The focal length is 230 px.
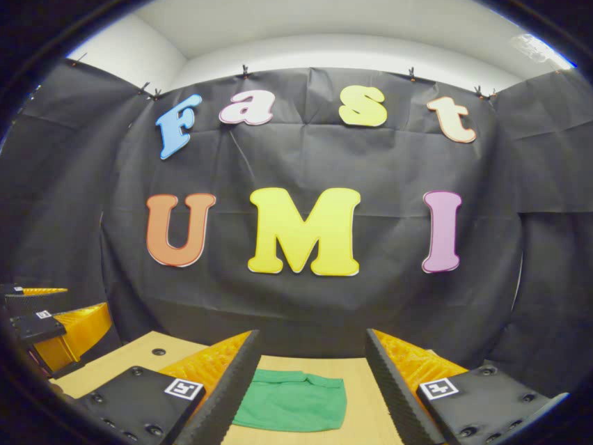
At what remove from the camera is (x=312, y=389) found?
18.10 inches

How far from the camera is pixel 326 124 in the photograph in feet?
2.557

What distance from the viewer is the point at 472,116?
715mm

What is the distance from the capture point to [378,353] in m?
0.096

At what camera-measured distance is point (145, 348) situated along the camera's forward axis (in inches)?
21.52

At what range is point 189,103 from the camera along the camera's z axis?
79.3 cm

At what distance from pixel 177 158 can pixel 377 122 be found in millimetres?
812

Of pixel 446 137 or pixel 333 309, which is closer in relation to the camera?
pixel 333 309

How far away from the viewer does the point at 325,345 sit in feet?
2.126

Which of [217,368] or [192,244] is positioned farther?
[192,244]

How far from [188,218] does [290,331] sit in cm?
56.9

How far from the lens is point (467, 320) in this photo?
59.2 cm

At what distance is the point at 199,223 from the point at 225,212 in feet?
0.354

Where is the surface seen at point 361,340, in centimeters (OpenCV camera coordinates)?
(22.0, 45.7, 64.0)

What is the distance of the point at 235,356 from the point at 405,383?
0.286 ft

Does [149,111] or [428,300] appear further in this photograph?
[149,111]

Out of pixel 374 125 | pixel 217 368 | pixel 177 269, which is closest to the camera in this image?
pixel 217 368

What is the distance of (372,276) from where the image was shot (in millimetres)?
656

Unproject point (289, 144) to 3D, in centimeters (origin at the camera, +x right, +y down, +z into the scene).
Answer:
(-2.7, -32.3, 76.5)

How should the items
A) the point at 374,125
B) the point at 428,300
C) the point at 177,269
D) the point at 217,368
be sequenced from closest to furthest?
the point at 217,368 → the point at 428,300 → the point at 177,269 → the point at 374,125

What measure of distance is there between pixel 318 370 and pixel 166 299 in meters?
0.615

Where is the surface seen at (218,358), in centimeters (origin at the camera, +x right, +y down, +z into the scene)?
(-4.4, 8.0, 9.2)

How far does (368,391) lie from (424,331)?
1.126 ft
